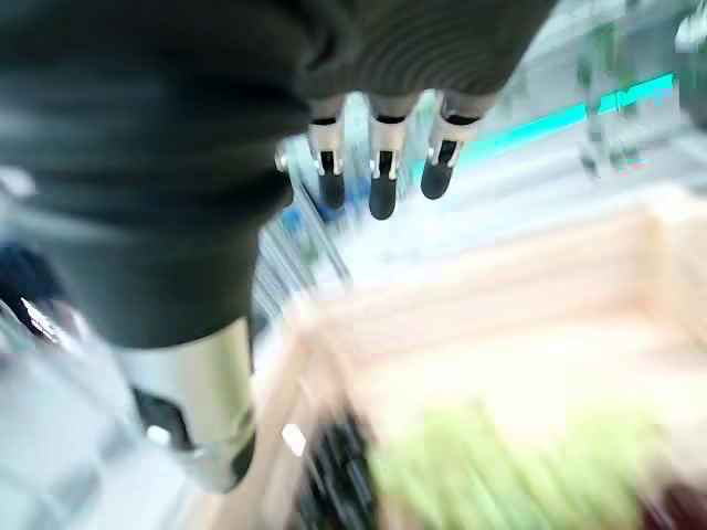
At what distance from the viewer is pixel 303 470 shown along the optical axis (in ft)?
0.966

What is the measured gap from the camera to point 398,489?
0.827 feet

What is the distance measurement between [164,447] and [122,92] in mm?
74

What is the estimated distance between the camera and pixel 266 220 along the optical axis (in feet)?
0.219

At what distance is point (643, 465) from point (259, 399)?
26.8 cm

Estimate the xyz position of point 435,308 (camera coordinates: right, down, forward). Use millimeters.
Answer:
(105, 28, 367)

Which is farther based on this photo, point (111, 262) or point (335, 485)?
point (335, 485)

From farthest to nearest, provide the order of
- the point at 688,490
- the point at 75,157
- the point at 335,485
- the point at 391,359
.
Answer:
the point at 391,359
the point at 335,485
the point at 688,490
the point at 75,157

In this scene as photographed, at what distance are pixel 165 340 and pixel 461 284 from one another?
1.071ft

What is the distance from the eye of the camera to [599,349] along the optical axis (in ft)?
1.007

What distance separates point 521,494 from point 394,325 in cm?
19.2

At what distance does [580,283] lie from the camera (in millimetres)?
327

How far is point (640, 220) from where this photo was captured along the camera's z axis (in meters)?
0.292

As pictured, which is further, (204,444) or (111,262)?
(204,444)

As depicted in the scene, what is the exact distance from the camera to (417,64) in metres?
0.074

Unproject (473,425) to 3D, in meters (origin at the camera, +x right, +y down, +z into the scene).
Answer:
(0.103, 0.109, 0.265)

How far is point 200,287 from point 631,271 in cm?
38.0

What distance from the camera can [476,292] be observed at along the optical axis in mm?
352

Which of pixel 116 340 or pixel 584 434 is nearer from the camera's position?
pixel 116 340

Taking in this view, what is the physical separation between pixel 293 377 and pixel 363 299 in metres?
0.112

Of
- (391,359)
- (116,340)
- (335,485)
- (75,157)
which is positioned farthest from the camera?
(391,359)

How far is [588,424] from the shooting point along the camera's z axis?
242 millimetres

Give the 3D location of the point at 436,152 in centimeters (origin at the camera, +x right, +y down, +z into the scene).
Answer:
(4.3, -5.5, 15.0)
